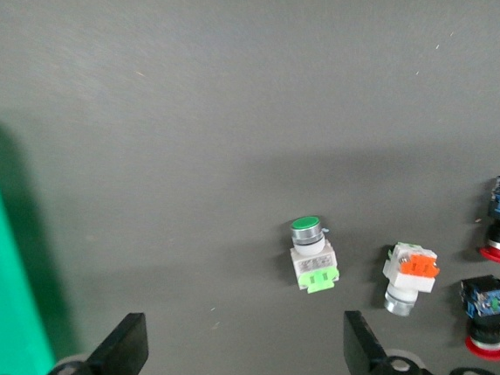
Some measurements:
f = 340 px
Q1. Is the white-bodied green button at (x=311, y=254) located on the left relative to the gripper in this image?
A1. No

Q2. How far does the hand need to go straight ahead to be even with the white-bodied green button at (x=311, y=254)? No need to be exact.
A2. 13 cm

